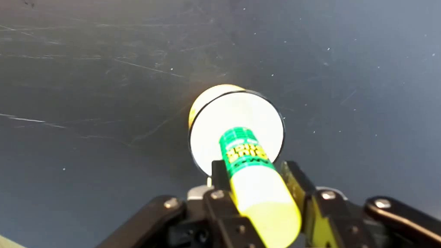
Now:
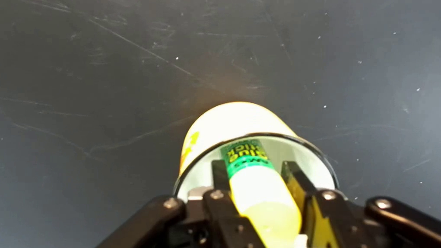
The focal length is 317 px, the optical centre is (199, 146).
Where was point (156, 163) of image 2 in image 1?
[175, 140]
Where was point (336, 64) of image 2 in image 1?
[270, 46]
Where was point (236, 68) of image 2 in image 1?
[209, 65]
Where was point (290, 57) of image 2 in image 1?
[241, 50]
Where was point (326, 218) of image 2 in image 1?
on the gripper
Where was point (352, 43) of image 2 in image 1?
[276, 32]
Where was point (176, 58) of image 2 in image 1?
[171, 69]
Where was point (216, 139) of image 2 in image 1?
[204, 103]
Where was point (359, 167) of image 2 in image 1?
[309, 109]
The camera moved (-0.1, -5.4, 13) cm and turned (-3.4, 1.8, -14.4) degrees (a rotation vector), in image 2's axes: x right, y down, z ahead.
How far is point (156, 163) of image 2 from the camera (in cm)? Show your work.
Match in image 1: (175, 140)
Lens distortion: small
Corrected for the turn = (175, 140) rotated by (3.4, -1.8, 14.4) degrees = (170, 114)
Parallax in y = 114 − 163 = -49 px
Pixels from centre = 114 − 146 = -32 px
Depth = (focal length × move down − pixels from centre × move ahead) ÷ parallax = (317 × (-5.4) − (-32) × 13) ÷ (-49) = (-1711.8 − (-416)) ÷ (-49) = -1295.8 ÷ (-49) = 26.4 cm
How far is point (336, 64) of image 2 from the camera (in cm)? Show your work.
Match in image 1: (270, 46)
Lens distortion: small
Corrected for the turn = (270, 46) rotated by (3.4, -1.8, 14.4) degrees = (286, 46)
Parallax in x = 286 − 336 = -50 px
Pixels from centre = 286 − 199 = 87 px
Depth = (focal length × move right − pixels from centre × move ahead) ÷ parallax = (317 × (-0.1) − 87 × 13) ÷ (-50) = (-31.7 − 1131) ÷ (-50) = -1162.7 ÷ (-50) = 23.3 cm
